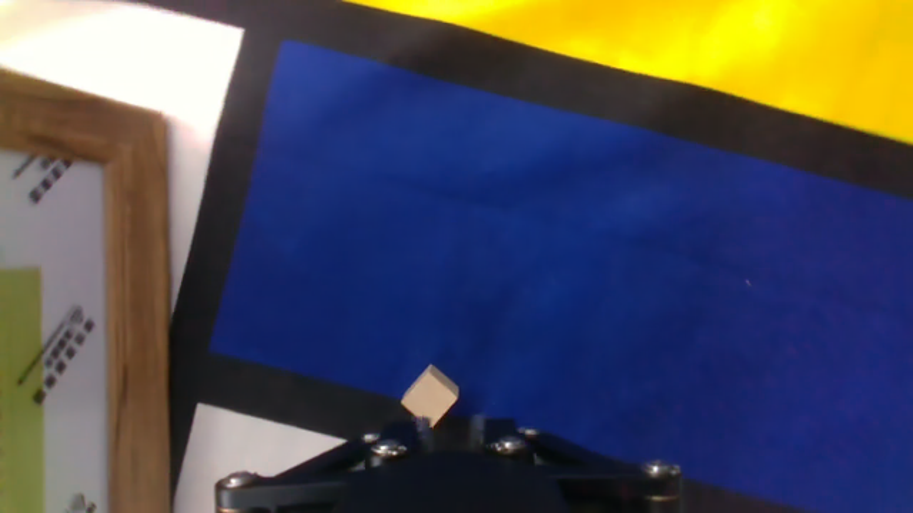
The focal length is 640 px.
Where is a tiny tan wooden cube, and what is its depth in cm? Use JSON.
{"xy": [432, 394], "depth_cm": 30.1}
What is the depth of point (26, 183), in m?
0.251
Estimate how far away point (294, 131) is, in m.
0.318
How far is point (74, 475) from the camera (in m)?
0.272
